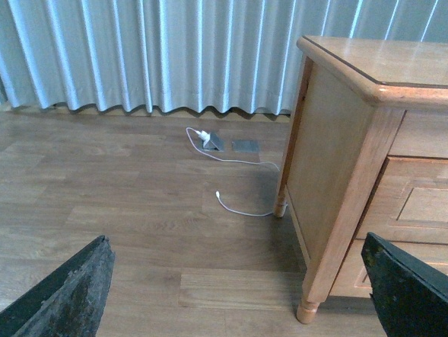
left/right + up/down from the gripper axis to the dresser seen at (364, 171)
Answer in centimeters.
Right by 21.5 centimeters and down by 12.2 centimeters

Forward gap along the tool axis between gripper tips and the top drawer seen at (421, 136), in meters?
Around 0.292 meters

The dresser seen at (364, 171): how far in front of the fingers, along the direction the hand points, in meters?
Around 0.299 meters

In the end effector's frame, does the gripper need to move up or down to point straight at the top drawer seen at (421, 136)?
Down

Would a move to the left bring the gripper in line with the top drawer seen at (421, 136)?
No

